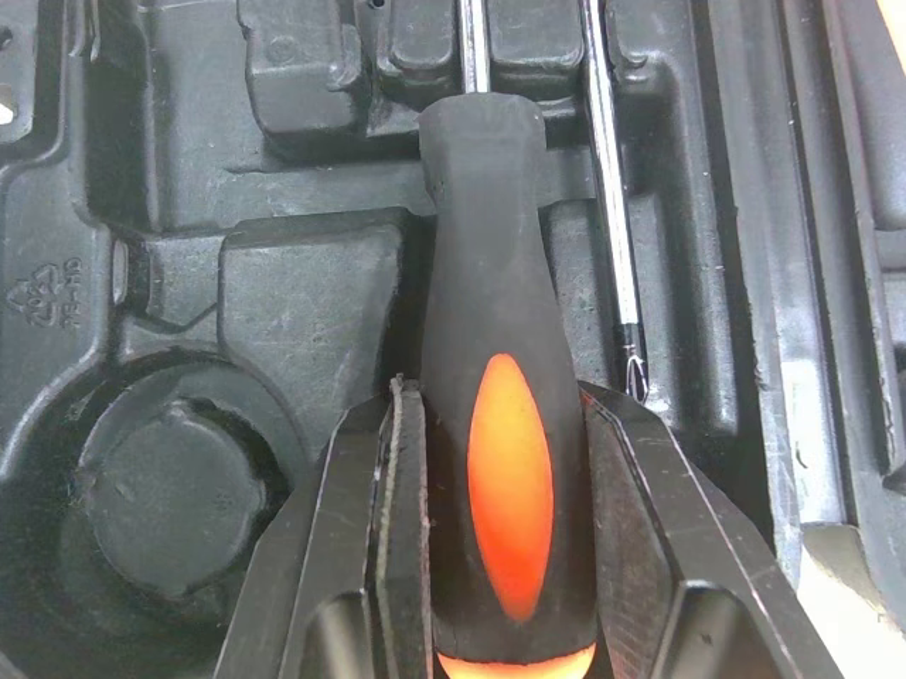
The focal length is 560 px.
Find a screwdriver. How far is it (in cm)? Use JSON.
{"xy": [503, 423], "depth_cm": 8.0}
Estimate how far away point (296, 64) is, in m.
0.112
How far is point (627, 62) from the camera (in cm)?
10.7
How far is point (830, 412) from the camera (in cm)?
9.2
